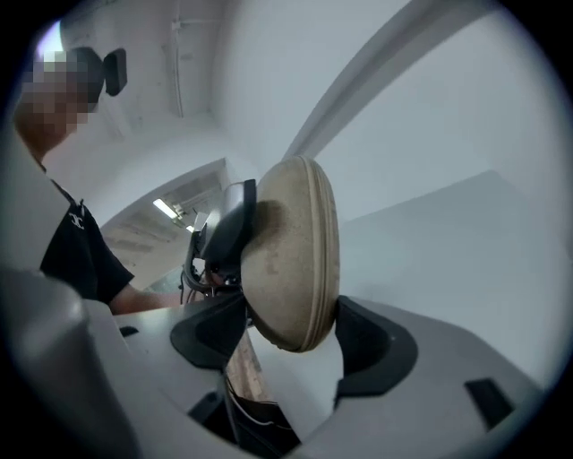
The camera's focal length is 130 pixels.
**Find the depth of the spot at pixel (367,127). Give it in cm.**
61.9

**From this vantage point, how far off is the spot at pixel (199,189) (cm)?**
336.2

**Determine whether the spot at pixel (165,273) is located at a distance greater than 1100 centimeters from the camera.**
No.

**Depth check: which is nearer the camera, the spot at pixel (252,122) or the spot at pixel (371,269)?**
spot at pixel (371,269)

**Taking 160 centimeters as the threshold, is the spot at pixel (389,209) beyond it from the camera?**
No.

